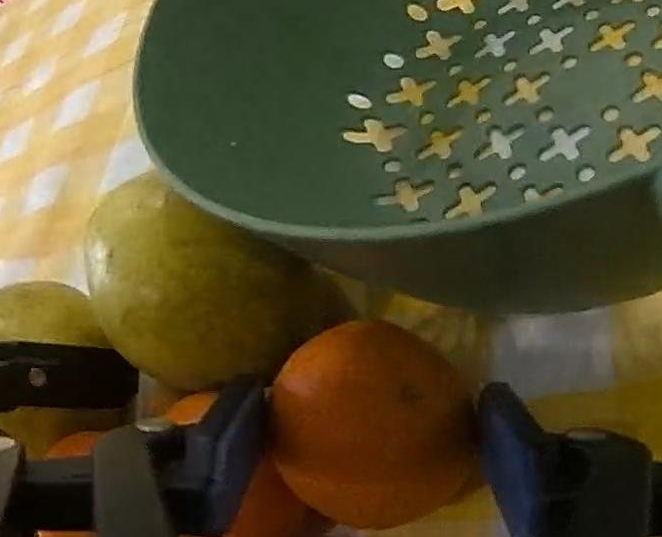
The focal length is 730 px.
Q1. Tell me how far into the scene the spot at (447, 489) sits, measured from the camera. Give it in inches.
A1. The depth is 5.6in.

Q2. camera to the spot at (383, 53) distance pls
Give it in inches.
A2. 9.6in or so.

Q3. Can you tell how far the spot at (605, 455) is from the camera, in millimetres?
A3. It's about 94mm away.

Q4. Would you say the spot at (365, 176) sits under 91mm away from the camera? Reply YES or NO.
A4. NO

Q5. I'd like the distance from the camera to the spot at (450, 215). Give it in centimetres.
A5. About 20.9cm.

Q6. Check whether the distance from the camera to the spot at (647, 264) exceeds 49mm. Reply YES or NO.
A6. YES

